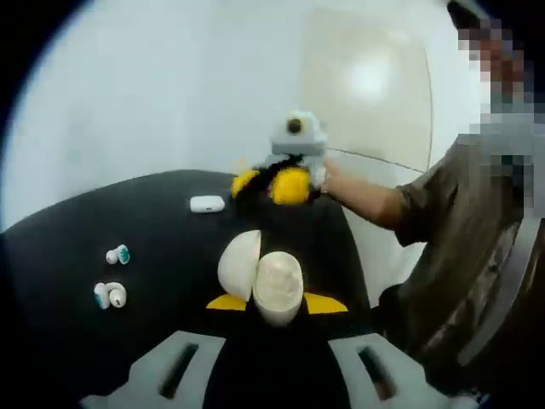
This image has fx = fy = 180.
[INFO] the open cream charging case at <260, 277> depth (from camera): 9.2 cm
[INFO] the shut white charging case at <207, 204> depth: 27.9 cm
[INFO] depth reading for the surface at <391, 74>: 46.4 cm
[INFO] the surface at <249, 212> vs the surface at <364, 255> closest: The surface at <249, 212>
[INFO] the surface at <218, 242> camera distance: 19.8 cm
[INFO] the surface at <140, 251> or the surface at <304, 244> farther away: The surface at <304, 244>
